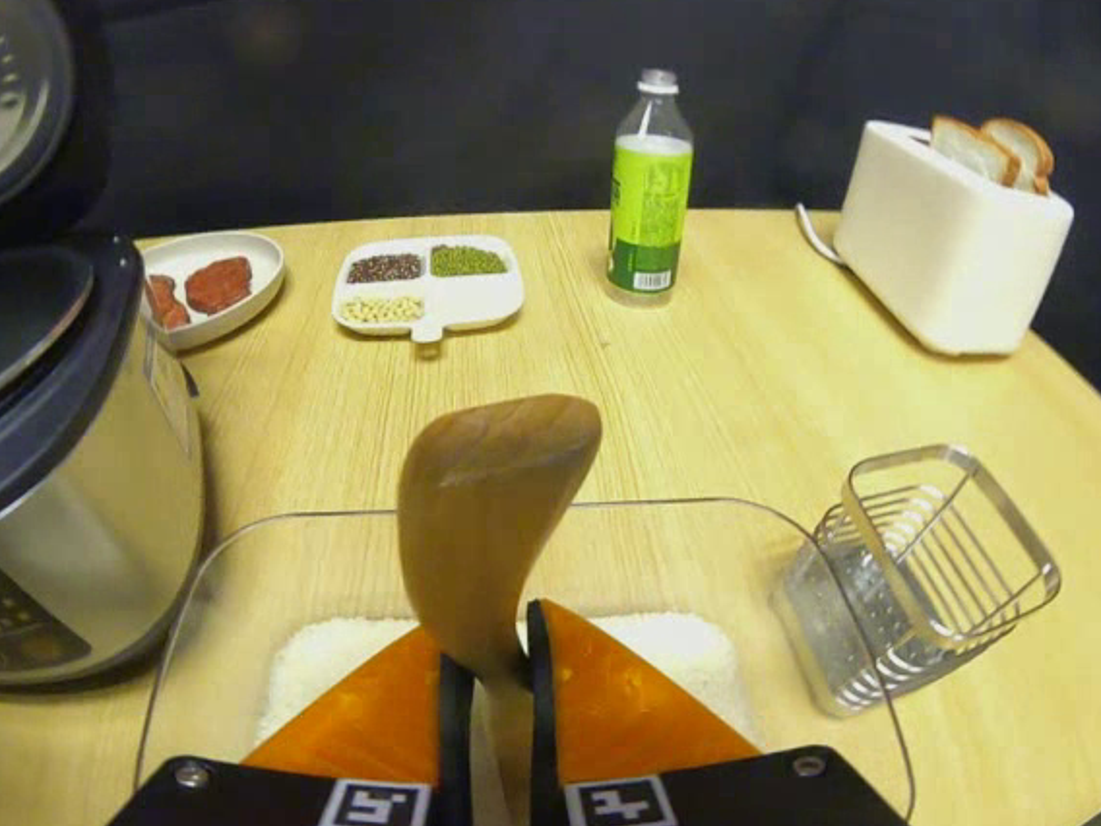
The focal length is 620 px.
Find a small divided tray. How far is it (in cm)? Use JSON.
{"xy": [464, 301], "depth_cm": 48.1}
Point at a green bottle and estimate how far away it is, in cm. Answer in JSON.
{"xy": [654, 136], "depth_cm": 41.1}
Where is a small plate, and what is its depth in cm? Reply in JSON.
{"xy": [188, 253], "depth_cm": 57.9}
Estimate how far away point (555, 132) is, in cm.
64.9
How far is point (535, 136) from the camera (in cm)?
65.1
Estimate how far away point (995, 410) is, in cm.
33.5
